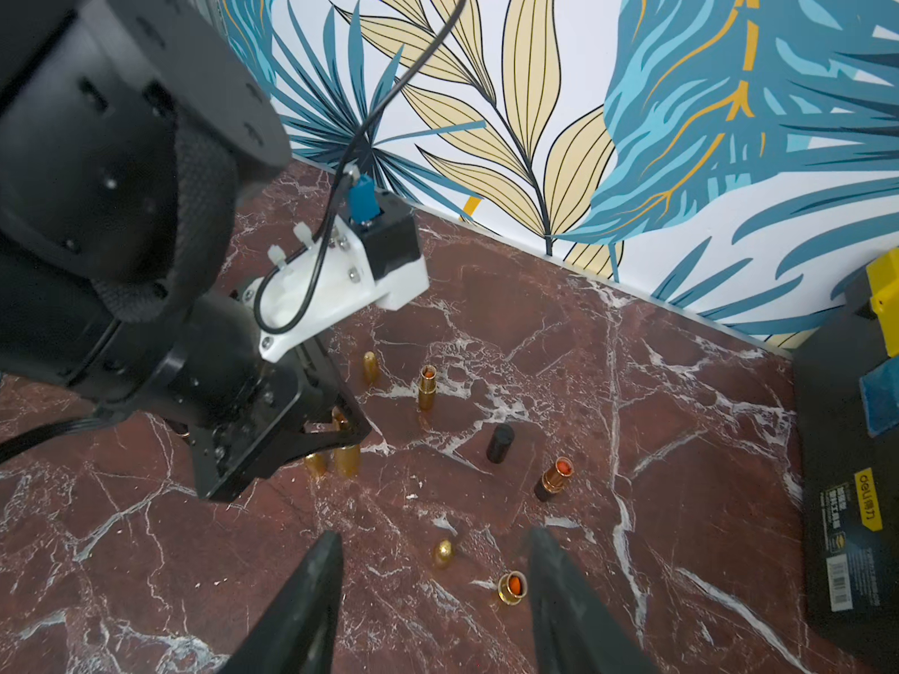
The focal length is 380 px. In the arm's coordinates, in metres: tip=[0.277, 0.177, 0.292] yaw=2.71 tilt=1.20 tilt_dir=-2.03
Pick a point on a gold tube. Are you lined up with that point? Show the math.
Gold tube: pixel (428, 380)
Spot straight below the gripper: (407, 650)
Offset right in the picture ≈ 0.009 m
Offset up in the picture ≈ 0.201 m
Picture right, in the arm's axes = (cos(yaw), sin(yaw)) = (cos(2.71), sin(2.71)) = (-0.908, 0.418)
Picture up, in the arm's axes = (-sin(yaw), cos(yaw)) = (-0.418, -0.908)
Move = offset right × picture right + offset up × picture up = 0.009 × (-0.908, 0.418) + 0.201 × (-0.418, -0.908) = (-0.092, -0.179) m
Target = tip + move = (0.277, 0.177) + (-0.092, -0.179) = (0.185, -0.002) m
Distance to move = √((-0.092)² + (-0.179)²) = 0.201 m
Lined up (within 0.02 m)? 0.201 ≥ 0.02, so no
